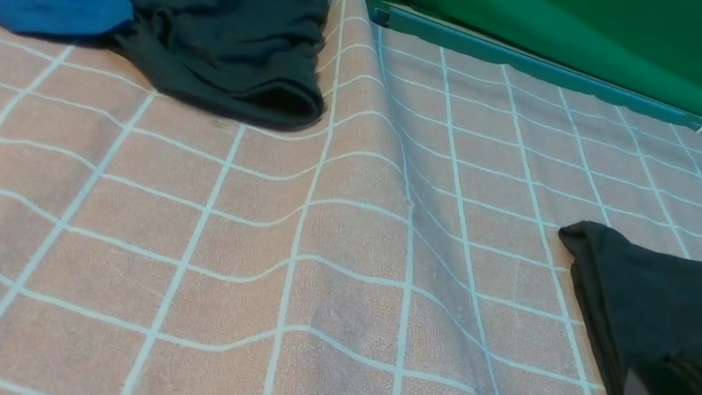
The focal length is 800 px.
**Question:** between pixel (62, 88) and pixel (486, 15) which is further from camera
a: pixel (486, 15)
b: pixel (62, 88)
**Answer:** a

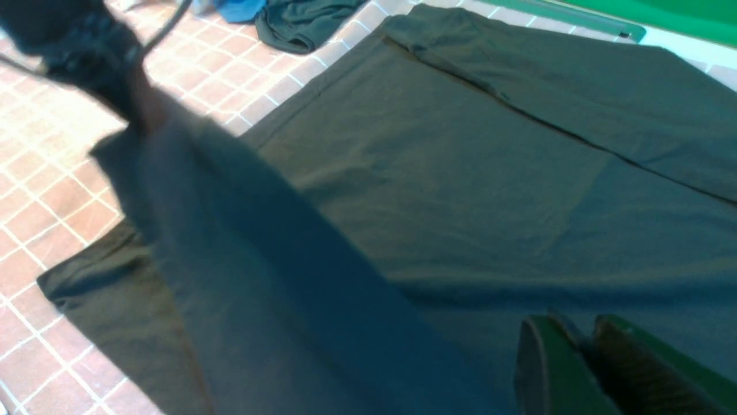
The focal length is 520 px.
**Question:** between pixel (190, 287) and pixel (436, 150) which is further from camera
a: pixel (190, 287)
b: pixel (436, 150)
**Answer:** b

